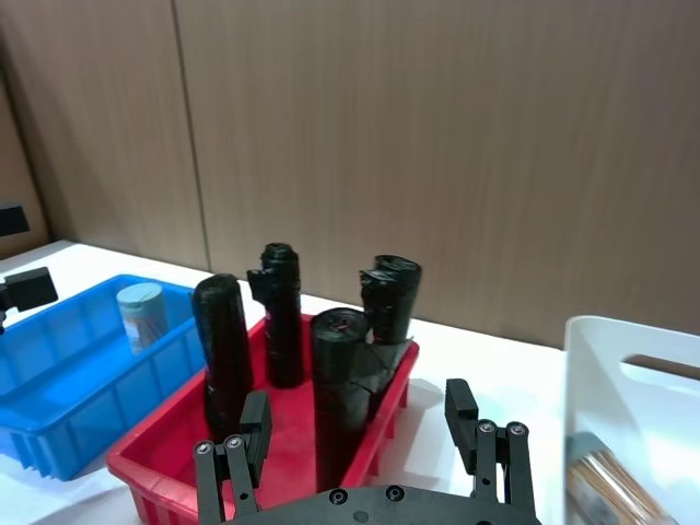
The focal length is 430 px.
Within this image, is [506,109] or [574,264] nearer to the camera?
[506,109]

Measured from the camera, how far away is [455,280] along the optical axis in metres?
0.573

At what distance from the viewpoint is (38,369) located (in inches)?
18.92

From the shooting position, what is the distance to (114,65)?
2.165ft

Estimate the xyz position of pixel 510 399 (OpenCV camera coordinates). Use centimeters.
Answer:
(17.7, 14.9, 46.8)

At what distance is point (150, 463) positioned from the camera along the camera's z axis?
337 millimetres

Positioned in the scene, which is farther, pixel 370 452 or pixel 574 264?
pixel 574 264

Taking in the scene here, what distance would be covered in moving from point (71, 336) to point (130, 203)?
12.51 inches

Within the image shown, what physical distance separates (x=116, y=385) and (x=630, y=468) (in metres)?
0.471

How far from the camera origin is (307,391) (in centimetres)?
47.1

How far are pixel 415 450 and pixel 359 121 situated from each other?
1.262 feet

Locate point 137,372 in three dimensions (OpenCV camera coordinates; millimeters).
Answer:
(-203, 105, 411)

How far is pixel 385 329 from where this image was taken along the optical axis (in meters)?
0.399

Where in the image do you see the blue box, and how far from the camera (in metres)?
(49, 361), 0.492 metres

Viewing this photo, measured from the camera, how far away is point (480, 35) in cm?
45.5

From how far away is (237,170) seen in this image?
0.644 m

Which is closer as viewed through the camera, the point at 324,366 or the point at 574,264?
the point at 324,366

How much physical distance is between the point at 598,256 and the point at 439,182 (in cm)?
20.2
